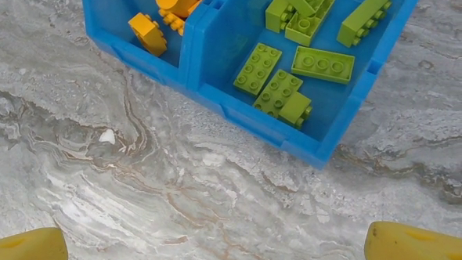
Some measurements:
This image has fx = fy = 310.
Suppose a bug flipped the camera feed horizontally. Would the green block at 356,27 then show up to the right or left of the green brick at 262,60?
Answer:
left
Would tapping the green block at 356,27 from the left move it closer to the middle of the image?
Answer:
no
